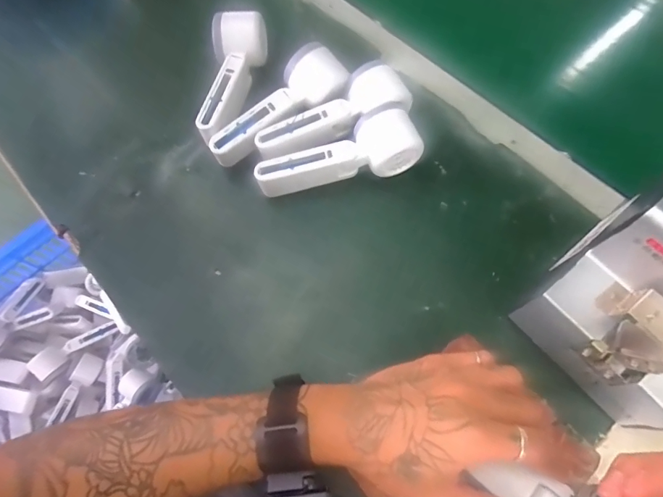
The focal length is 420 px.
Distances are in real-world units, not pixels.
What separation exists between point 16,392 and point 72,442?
0.611 metres

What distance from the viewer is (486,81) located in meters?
1.398

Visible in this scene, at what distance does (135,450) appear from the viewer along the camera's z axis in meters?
0.280

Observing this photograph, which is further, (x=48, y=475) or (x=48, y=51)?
(x=48, y=51)

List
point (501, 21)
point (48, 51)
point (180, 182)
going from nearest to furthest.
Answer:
point (180, 182) → point (48, 51) → point (501, 21)

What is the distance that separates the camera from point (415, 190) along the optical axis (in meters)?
0.438

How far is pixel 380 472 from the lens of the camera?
273mm

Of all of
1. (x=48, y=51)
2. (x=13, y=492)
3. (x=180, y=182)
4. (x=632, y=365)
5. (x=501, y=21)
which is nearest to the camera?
(x=13, y=492)

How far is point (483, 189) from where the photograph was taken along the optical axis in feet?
1.412

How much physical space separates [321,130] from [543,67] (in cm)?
120.5

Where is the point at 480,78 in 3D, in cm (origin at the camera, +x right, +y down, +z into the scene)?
(49.9, -56.9, 140.0)

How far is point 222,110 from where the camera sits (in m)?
0.426

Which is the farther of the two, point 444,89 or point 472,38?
point 472,38

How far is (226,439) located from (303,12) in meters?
0.491

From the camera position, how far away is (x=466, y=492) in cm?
27.1

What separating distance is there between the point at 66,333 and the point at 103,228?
1.563 ft

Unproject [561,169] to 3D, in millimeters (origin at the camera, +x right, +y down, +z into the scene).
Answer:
(239, -82, 438)

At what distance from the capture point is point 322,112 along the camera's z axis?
16.62 inches

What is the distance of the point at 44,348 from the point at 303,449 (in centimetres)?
68.4

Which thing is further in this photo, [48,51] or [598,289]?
[48,51]

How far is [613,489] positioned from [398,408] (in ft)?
0.386

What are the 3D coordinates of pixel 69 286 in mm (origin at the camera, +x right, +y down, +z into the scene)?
(-495, 71, 782)

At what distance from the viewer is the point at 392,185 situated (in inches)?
17.39
